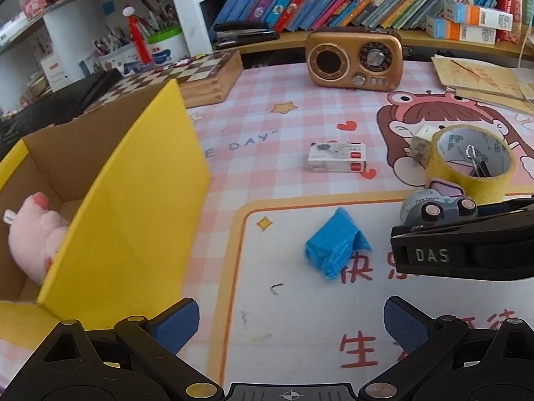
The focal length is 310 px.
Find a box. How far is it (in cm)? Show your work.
Location: (327, 157)
Opposite edges: (308, 157), (365, 157)
Span in pixels = 365 - 308 = 57 px
Physical span ~ 5.5 cm
Distance = focal length * physical span / span in pixels = 310 * 5.5 / 57 = 29.9 cm
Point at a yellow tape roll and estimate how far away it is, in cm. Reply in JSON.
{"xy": [443, 162], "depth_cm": 22.6}
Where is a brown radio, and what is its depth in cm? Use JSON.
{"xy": [343, 56], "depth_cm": 36.9}
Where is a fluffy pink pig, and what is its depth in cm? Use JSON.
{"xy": [37, 231], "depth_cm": 21.0}
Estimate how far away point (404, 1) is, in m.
0.459
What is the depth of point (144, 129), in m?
0.187
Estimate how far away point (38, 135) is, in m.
0.252
